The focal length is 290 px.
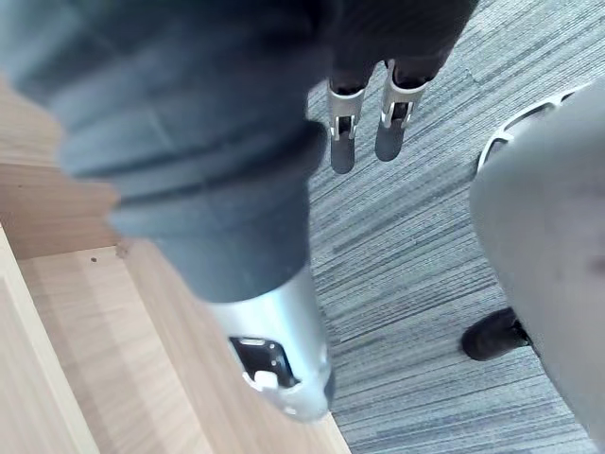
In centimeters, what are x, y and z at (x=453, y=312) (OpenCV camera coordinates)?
(30.5, 14.2, 55.0)

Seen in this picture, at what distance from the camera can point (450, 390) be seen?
1.878 feet

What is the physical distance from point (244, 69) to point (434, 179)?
21.90 inches

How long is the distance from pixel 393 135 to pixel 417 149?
1.381 ft

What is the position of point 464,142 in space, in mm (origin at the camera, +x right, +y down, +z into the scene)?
(298, -169, 501)

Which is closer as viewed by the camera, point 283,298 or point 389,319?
point 283,298

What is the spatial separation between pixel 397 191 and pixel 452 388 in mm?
406

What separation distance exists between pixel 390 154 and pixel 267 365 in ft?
0.450

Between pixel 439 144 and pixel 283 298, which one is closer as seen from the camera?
pixel 283 298

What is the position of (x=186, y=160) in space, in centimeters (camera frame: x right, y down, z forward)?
(-1.8, -1.3, 4.9)

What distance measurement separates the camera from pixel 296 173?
0.202 ft

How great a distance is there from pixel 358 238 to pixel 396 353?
0.255 metres

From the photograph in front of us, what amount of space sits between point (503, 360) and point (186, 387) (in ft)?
2.397

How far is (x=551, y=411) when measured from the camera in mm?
504

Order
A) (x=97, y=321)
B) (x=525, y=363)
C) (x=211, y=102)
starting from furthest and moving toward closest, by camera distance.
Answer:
(x=97, y=321), (x=525, y=363), (x=211, y=102)

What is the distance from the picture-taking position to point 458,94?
495 mm

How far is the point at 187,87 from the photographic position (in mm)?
42

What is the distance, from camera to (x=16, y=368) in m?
0.337

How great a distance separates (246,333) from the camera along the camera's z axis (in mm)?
88

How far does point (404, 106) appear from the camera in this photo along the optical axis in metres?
0.137

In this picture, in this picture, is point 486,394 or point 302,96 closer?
point 302,96

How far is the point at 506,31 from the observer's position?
0.456 m

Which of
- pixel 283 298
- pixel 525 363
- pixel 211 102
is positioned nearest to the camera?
pixel 211 102
